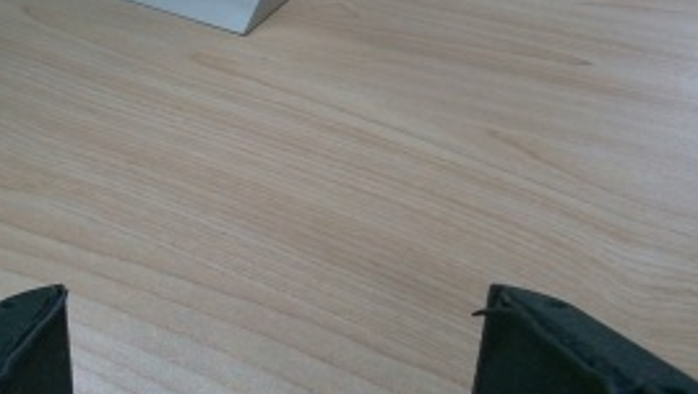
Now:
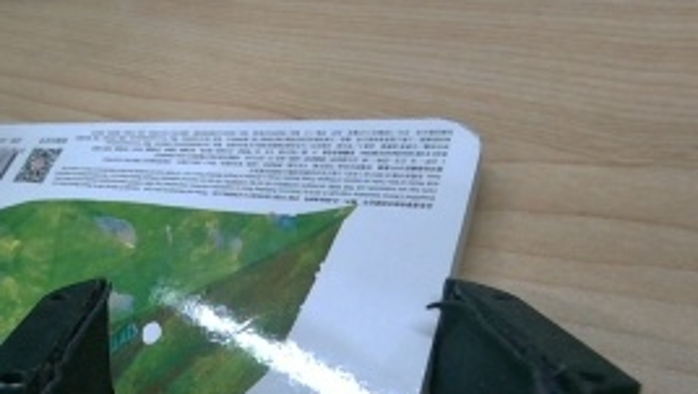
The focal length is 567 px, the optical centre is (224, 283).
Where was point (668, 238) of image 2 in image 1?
[1, 229]
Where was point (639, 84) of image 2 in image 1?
[39, 143]
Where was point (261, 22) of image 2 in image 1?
out of view
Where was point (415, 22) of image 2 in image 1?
out of view
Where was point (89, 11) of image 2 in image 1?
out of view
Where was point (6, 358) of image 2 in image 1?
on the gripper
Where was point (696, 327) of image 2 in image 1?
out of view
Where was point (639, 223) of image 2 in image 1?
out of view
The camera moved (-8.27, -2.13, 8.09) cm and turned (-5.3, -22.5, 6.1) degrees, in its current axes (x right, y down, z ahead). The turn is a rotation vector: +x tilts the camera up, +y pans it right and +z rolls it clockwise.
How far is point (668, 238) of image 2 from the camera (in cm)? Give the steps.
Match in image 1: (1, 229)
Lens distortion: small
Without the rotation = (1, 229) rotated by (5.3, 22.5, -6.1) degrees = (226, 192)
Shift in x = 226 - 668 = -442 px
Pixels from centre = 226 - 224 = 2 px
Depth = (focal length * move right - pixels from centre * move ahead) / shift = (567 * (-8.27) - 2 * 8.09) / (-442) = (-4689.09 - 16.18) / (-442) = -4705.27 / (-442) = 10.6 cm
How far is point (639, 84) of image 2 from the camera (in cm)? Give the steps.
Match in image 1: (39, 143)
Lens distortion: small
Without the rotation = (39, 143) rotated by (5.3, 22.5, -6.1) degrees = (250, 103)
Shift in x = 250 - 639 = -389 px
Pixels from centre = 250 - 224 = 26 px
Depth = (focal length * move right - pixels from centre * move ahead) / shift = (567 * (-8.27) - 26 * 8.09) / (-389) = (-4689.09 - 210.34) / (-389) = -4899.43 / (-389) = 12.6 cm
